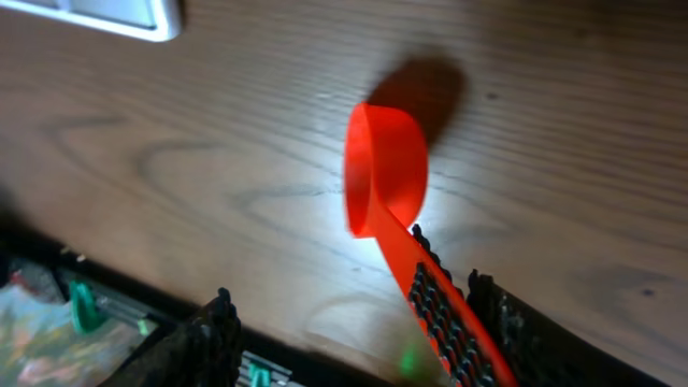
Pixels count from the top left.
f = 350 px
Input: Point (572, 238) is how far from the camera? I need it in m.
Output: 0.187
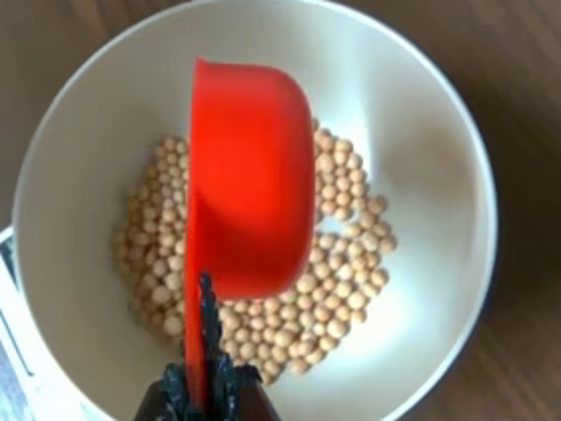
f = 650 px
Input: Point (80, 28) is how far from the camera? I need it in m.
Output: 0.362
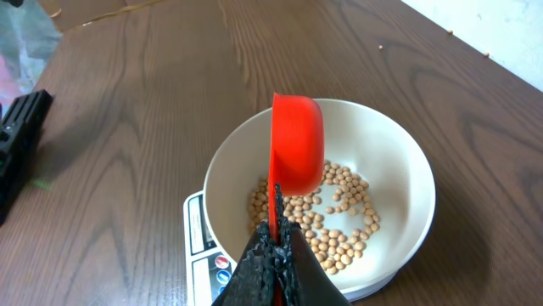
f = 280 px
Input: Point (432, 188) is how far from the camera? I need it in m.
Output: 0.179
